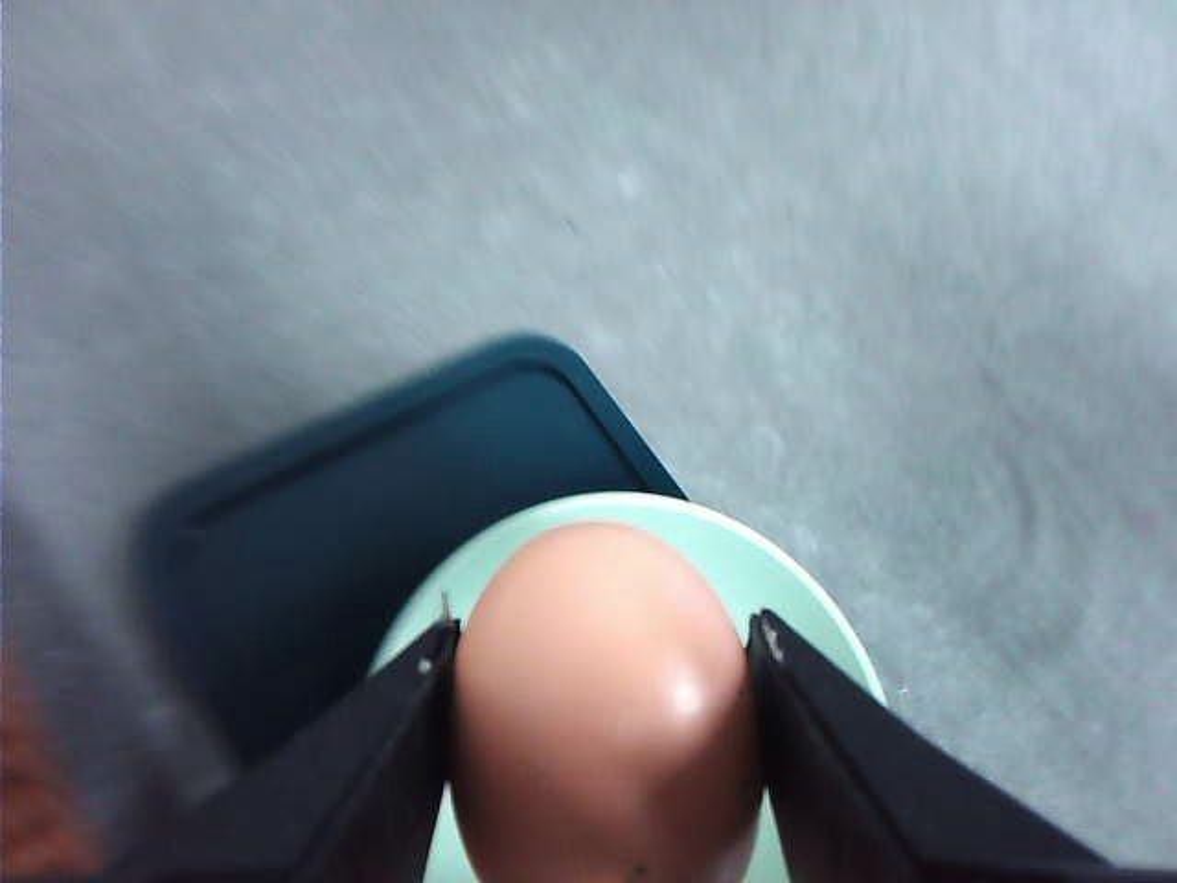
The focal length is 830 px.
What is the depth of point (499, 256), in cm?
35.0
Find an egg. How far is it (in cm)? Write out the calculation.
Position in the image: (607, 764)
Edges: (455, 702), (751, 702)
Size in pixels = 751 − 455 = 296 px
Real size ≈ 3.9 cm
Distance from the camera = focal length × real size ÷ size in pixels = 830 × 3.9 ÷ 296 = 10.9 cm
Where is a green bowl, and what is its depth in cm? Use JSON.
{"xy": [749, 571], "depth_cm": 24.9}
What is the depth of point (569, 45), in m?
0.422
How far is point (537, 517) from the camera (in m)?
0.232
